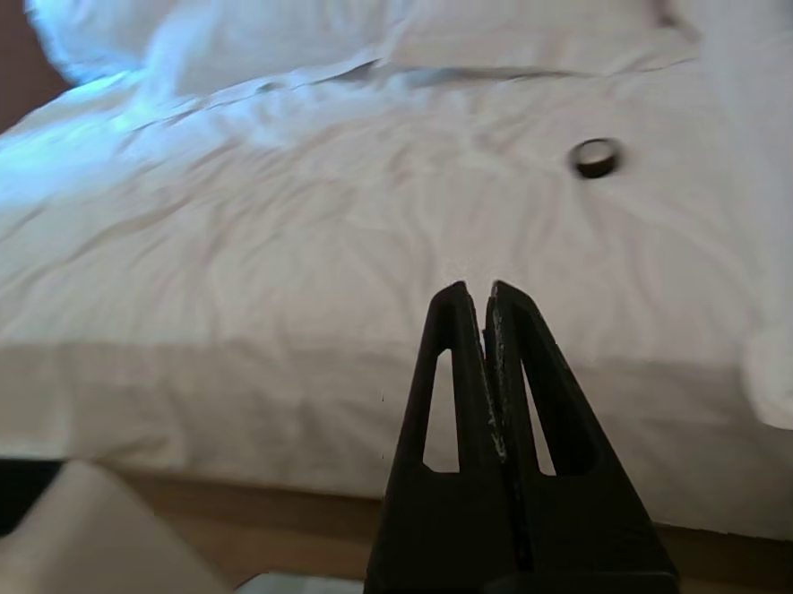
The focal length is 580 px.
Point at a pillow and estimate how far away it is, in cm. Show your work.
Pixel: (598, 37)
Edge pixels: (396, 37), (685, 37)
Apparent span = 685 - 396 = 289 px
True span: about 44.1 cm
Distance = focal length * true span / apparent span = 580 * 44.1 / 289 = 88.5 cm
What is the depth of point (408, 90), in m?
0.968
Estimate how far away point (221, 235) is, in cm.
73.5
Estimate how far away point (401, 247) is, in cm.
63.1
